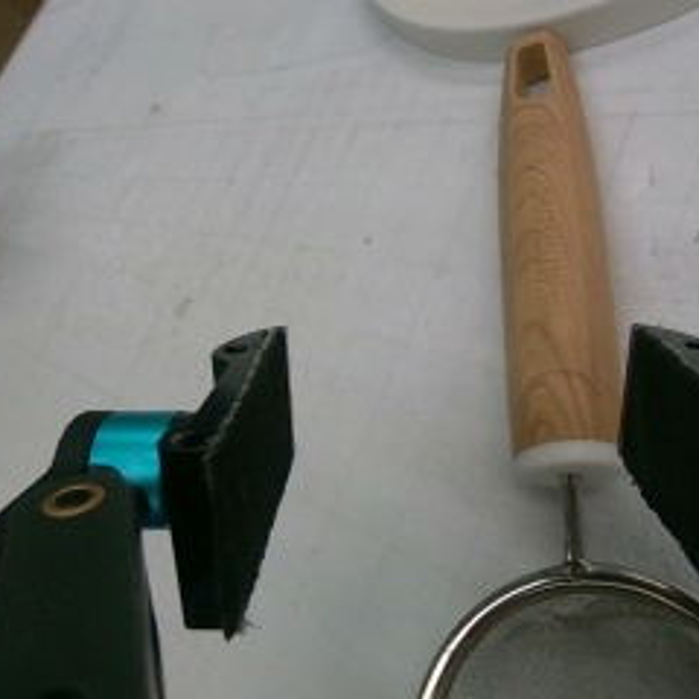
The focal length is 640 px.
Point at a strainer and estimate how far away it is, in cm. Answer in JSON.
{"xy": [575, 438], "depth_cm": 11.5}
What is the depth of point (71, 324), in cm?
28.0
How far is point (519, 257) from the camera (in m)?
0.137
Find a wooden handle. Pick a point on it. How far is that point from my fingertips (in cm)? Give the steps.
Where the fingertips would meet: pixel (442, 386), depth ≈ 11.2 cm
Wooden handle: pixel (554, 263), depth ≈ 13.1 cm
Forward = object depth - fingertip depth = 13.1 - 11.2 = 1.9 cm
Right of the fingertips ≈ 2.5 cm
Down from the fingertips ≈ -2.4 cm
Straight-line distance = sqrt(forward^2 + right^2 + down^2) = sqrt(1.9^2 + 2.5^2 + (-2.4)^2) = 4.0 cm
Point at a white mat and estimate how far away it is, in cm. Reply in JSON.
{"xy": [216, 190], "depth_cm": 25.5}
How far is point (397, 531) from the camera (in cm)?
14.8
